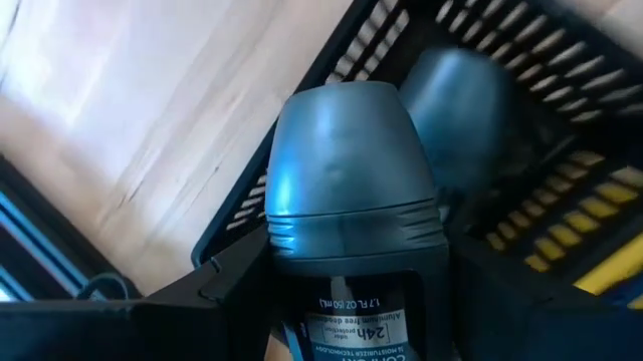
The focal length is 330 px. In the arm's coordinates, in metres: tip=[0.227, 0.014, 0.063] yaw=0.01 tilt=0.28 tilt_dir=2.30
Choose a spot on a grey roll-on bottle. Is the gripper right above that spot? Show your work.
Grey roll-on bottle: pixel (354, 215)
Spot straight below the gripper: (353, 239)
Error right in the image ≈ 0.003 m
Error up in the image ≈ 0.016 m
Image right, in the arm's axes = (cos(yaw), sin(yaw)) = (cos(0.01), sin(0.01)) = (1.000, 0.010)
Image up, in the arm's axes = (-sin(yaw), cos(yaw)) = (-0.010, 1.000)
Move = error right × image right + error up × image up = 0.003 × (1.000, 0.010) + 0.016 × (-0.010, 1.000) = (0.003, 0.016) m
Target = tip + move = (0.227, 0.014) + (0.003, 0.016) = (0.230, 0.030) m
Distance to move = √(0.003² + 0.016²) = 0.016 m
Lined up (within 0.02 m)? 0.016 < 0.02, so yes
